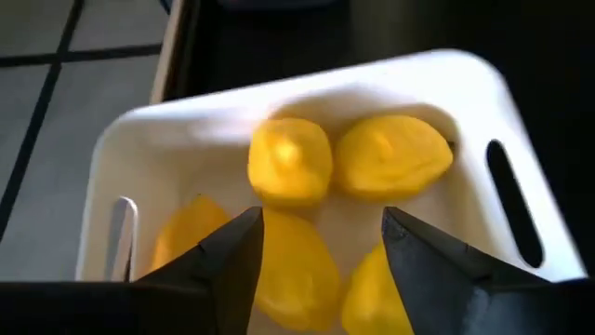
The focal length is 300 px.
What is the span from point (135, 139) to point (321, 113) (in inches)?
4.16

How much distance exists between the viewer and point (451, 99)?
0.149 m

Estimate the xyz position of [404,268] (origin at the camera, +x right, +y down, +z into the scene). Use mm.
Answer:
(31, 29, 88)

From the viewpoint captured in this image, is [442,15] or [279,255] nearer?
[279,255]

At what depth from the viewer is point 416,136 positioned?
6.15 inches

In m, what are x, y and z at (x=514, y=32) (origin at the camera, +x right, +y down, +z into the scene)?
(0.159, -0.101, 0.219)

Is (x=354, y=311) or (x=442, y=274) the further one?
(x=354, y=311)

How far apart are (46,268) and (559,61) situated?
1576 mm

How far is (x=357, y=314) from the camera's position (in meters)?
0.135

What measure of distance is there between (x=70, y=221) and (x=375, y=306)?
57.59 inches

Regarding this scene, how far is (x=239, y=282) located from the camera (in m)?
0.073

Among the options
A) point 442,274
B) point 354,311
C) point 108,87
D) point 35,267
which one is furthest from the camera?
point 108,87

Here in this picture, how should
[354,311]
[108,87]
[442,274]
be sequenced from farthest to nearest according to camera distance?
[108,87], [354,311], [442,274]

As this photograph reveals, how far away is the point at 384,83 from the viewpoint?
0.145 m

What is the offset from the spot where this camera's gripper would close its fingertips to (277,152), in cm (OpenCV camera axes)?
(-2.1, -2.8, 3.8)

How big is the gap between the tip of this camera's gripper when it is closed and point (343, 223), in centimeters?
7.4

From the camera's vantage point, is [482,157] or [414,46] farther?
[414,46]

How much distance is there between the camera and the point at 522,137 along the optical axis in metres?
0.118

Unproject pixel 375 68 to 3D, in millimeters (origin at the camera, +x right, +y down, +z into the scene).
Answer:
(35, -47, 139)

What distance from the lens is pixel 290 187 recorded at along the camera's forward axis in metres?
0.151

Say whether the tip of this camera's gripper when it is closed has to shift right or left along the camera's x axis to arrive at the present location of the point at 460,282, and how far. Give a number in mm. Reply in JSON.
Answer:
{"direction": "right", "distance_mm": 24}

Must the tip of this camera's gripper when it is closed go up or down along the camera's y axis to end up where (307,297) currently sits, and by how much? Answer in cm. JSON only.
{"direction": "down", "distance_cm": 4.1}

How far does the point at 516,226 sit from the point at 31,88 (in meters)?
2.035

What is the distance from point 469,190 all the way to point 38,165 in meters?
1.728

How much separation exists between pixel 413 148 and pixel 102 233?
160 millimetres

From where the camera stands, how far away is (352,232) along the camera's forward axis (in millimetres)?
179

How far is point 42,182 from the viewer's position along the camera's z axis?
4.271 feet
